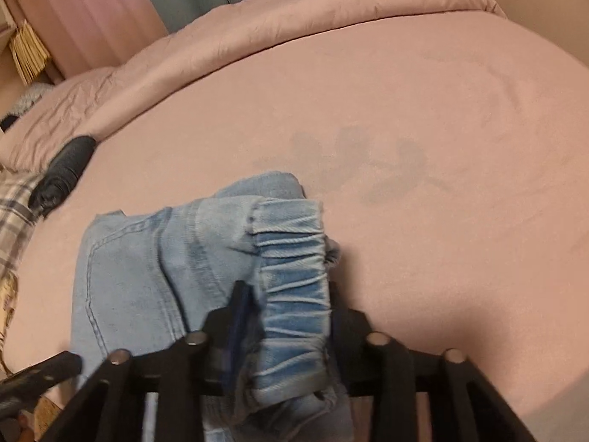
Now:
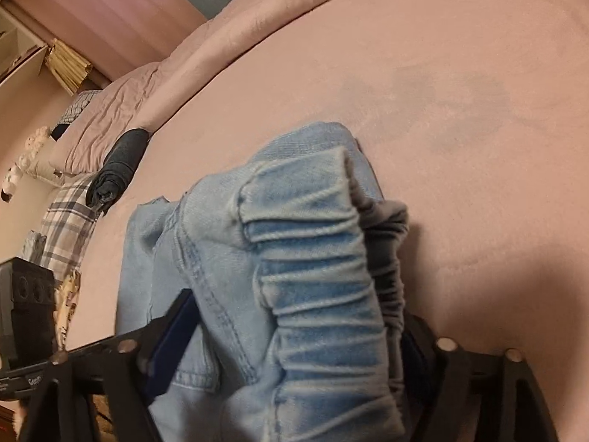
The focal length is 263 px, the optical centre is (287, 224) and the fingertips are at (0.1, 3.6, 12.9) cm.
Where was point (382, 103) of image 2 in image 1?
[326, 158]
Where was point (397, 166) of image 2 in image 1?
[333, 212]
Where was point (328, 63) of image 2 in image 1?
[281, 110]
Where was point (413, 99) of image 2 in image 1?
[351, 157]
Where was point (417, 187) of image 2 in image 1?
[347, 229]
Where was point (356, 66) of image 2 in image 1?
[306, 119]
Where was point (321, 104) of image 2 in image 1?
[275, 151]
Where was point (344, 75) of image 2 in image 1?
[296, 126]
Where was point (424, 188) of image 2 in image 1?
[352, 230]
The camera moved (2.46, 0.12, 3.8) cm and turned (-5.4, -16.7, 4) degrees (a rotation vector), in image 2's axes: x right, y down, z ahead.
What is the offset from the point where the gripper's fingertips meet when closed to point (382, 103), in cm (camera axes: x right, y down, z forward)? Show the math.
In image 1: (326, 158)
Lens distortion: too large to triangulate
Depth by eye ≈ 15.9 cm
Right of the camera ≈ 6.5 cm
Down from the camera ≈ -8.4 cm
From the fingertips = (right, down, depth) - fingertips = (6.5, -8.4, 15.9) - (0.1, 3.6, 12.9) = (6.4, -12.0, 3.0) cm
Between the fingers? no
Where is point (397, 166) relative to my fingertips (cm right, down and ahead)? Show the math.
In image 1: (333, 212)
Lens distortion: too large to triangulate
Depth by eye ≈ 12.8 cm
Right of the camera ≈ 5.8 cm
Down from the camera ≈ -3.0 cm
From the fingertips = (right, down, depth) - fingertips = (5.8, -3.0, 12.8) - (0.1, 3.6, 12.9) = (5.7, -6.6, -0.1) cm
Between the fingers? no
